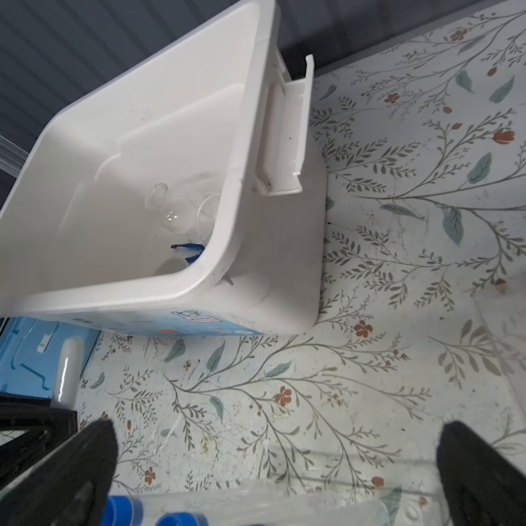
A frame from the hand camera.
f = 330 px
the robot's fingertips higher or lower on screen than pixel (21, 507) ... higher
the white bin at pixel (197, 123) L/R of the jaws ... left
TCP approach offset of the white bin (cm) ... 31.6
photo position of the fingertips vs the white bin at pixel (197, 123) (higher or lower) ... lower
